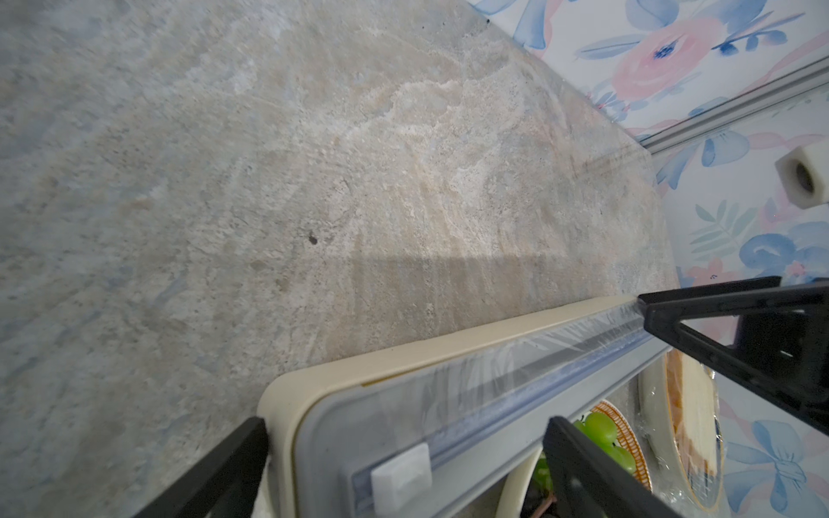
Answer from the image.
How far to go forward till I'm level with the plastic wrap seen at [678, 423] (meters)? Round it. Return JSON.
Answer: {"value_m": 0.14}
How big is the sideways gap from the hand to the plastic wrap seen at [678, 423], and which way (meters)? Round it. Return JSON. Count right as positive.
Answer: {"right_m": 0.29}
